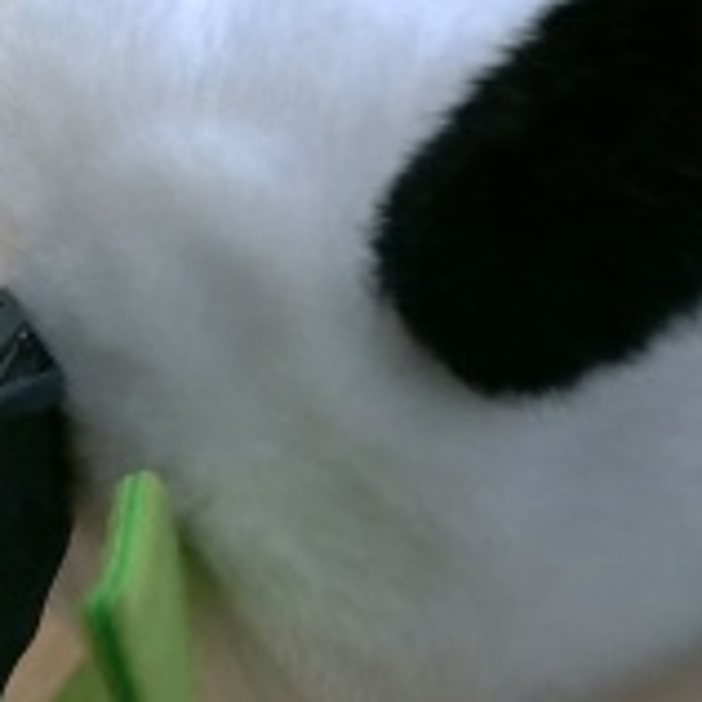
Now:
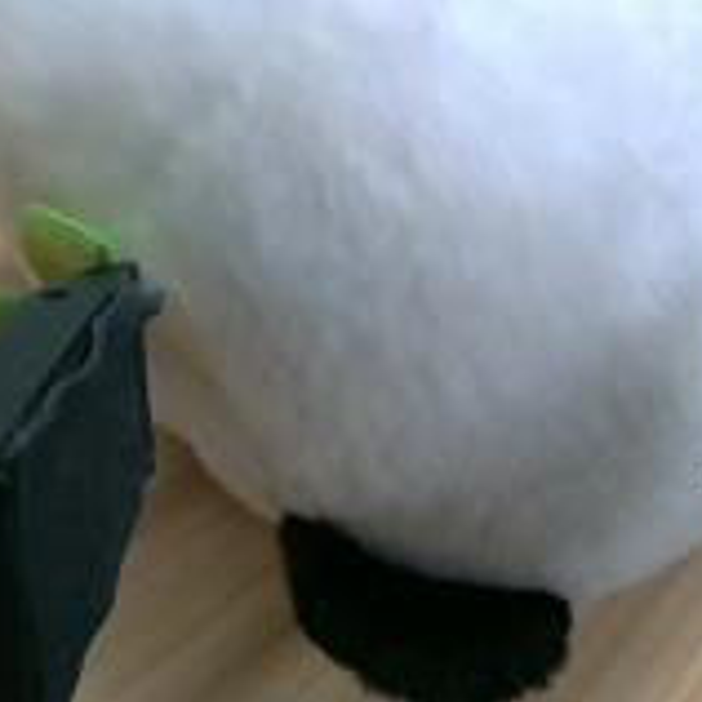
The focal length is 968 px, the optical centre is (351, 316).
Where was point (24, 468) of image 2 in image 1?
on the gripper
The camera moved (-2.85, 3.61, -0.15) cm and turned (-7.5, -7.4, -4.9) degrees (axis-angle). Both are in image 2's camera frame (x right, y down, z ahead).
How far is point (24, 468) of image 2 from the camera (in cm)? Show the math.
Same point in image 1: it moves with the camera, so can't triangulate
Depth by eye ≈ 6.9 cm
